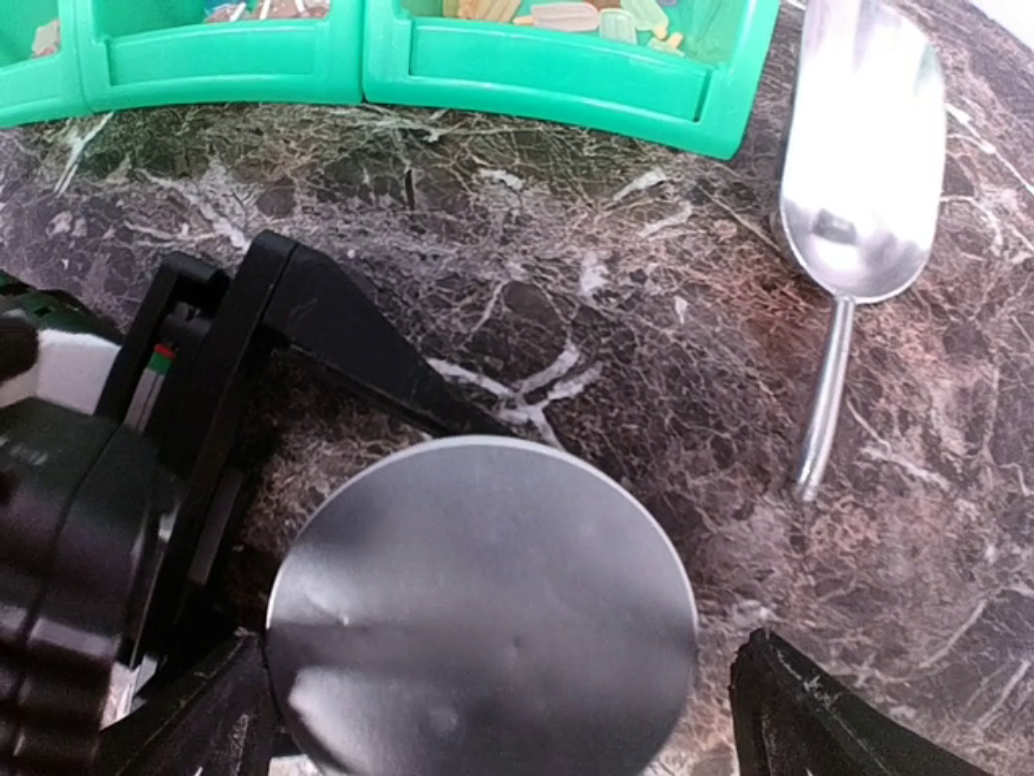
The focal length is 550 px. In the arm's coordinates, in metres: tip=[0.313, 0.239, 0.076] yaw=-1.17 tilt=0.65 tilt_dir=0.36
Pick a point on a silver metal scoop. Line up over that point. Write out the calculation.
Silver metal scoop: pixel (863, 173)
Spot straight below the gripper: (503, 670)
Gap right in the picture ~ 0.117 m
Gap up in the picture ~ 0.128 m
Picture right, in the arm's axes = (cos(yaw), sin(yaw)) = (cos(-1.17), sin(-1.17)) = (0.390, -0.921)
Picture up, in the arm's axes = (-sin(yaw), cos(yaw)) = (0.921, 0.390)
Move = gap right * picture right + gap up * picture up = 0.117 * (0.390, -0.921) + 0.128 * (0.921, 0.390) = (0.164, -0.058) m
New position = tip + move = (0.313, 0.239) + (0.164, -0.058) = (0.477, 0.181) m
Distance to move = sqrt(0.164**2 + (-0.058)**2) = 0.174 m
Lined up before moving (within 0.02 m)? 0.174 >= 0.02, so no
